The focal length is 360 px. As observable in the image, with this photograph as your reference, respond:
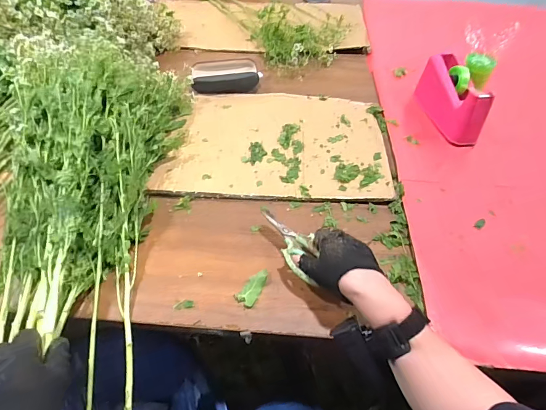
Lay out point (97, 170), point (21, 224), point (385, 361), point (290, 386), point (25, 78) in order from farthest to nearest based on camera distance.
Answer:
1. point (290, 386)
2. point (25, 78)
3. point (97, 170)
4. point (21, 224)
5. point (385, 361)

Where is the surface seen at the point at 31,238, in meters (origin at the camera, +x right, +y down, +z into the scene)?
(-0.347, 0.047, 0.517)

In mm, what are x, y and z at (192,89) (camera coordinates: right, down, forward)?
(-193, -274, 857)

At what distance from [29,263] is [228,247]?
0.931ft

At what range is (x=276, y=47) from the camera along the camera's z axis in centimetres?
98.0

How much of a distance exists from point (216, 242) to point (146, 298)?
13.7 cm

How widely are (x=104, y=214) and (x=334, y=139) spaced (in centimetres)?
46.7

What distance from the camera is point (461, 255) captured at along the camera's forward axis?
1.880 feet

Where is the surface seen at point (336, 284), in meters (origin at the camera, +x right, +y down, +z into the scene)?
(0.080, 0.100, 0.453)

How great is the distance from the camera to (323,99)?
2.845 feet

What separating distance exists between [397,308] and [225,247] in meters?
0.287

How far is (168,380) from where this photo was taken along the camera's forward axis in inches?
40.66

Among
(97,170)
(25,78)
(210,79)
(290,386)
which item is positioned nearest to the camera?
(97,170)

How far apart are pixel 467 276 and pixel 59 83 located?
0.802 meters

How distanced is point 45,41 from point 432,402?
922 millimetres

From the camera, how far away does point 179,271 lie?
56.6 cm

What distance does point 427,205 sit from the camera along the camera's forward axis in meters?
0.651

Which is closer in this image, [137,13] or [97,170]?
[97,170]

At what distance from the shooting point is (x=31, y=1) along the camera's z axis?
831 mm

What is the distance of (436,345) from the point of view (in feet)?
1.294

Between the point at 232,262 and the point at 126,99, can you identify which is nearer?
the point at 232,262

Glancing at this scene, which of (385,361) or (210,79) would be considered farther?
(210,79)

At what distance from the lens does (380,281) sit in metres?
0.444
